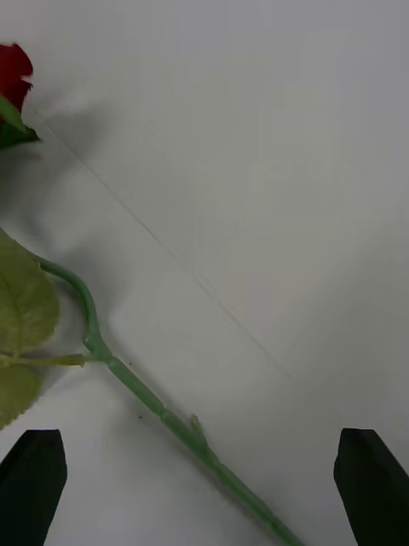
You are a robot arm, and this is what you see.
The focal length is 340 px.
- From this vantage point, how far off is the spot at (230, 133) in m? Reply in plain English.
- By my estimate, the spot at (230, 133) is 0.150 meters from the camera.
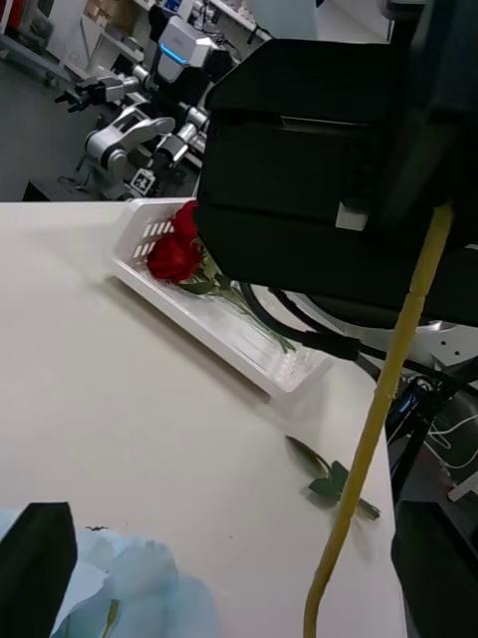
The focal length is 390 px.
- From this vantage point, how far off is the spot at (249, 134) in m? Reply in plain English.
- By my estimate, the spot at (249, 134) is 0.109 meters from the camera.
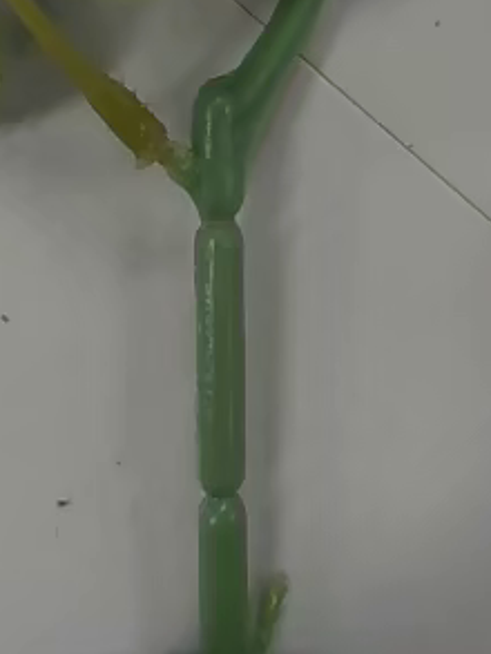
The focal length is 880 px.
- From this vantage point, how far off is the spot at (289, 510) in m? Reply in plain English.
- By my estimate, the spot at (289, 510) is 0.105 meters from the camera.
